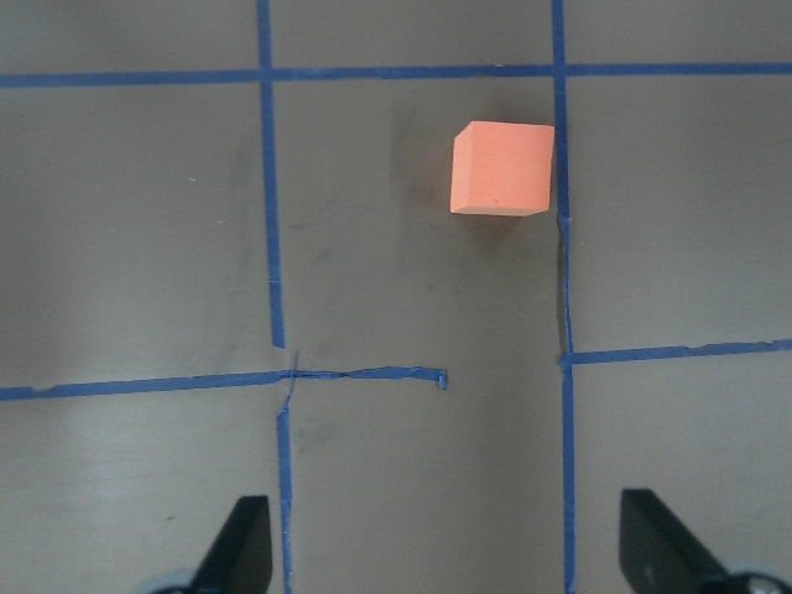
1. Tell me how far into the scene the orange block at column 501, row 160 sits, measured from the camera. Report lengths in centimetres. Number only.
40.6
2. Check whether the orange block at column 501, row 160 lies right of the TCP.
Yes.
